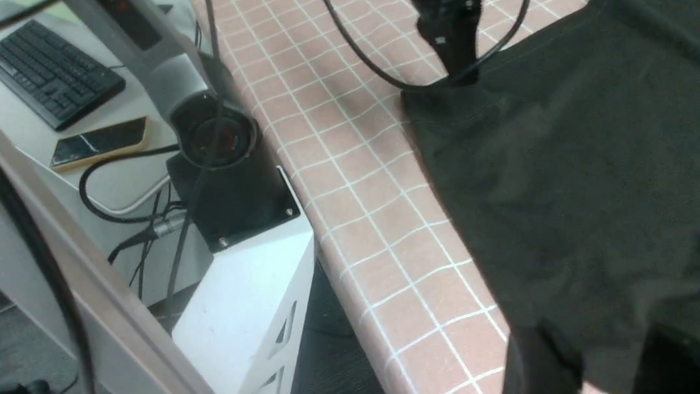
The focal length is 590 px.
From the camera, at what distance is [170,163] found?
53.9 centimetres

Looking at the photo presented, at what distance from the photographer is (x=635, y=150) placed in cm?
51.9

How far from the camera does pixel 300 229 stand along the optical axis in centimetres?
57.5

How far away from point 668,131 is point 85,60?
0.910 m

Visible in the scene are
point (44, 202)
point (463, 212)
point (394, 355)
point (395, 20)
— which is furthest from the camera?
point (395, 20)

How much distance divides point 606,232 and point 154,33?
1.254ft

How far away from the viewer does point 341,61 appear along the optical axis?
75.0 centimetres

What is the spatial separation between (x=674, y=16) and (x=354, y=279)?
1.498 ft

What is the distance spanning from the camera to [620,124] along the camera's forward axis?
545 millimetres

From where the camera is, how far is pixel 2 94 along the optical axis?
1045 mm

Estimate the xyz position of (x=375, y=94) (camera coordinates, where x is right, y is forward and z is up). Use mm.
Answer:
(30, 682, 118)

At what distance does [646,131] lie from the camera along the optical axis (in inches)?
20.95

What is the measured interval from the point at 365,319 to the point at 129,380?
238 mm

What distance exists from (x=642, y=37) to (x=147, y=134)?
649mm

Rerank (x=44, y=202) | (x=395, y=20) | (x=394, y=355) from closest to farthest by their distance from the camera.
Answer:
(x=44, y=202)
(x=394, y=355)
(x=395, y=20)

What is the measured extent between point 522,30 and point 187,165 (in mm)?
414

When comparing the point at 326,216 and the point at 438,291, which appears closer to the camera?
the point at 438,291

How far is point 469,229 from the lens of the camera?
50.4 cm

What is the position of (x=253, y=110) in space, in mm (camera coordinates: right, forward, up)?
(-117, 726, 105)

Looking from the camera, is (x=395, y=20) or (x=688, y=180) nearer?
(x=688, y=180)

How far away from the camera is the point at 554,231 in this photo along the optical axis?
18.99 inches

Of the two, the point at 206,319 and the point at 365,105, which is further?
the point at 365,105

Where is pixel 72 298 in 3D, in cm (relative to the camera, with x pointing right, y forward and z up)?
(-9.9, 21.6, -3.7)
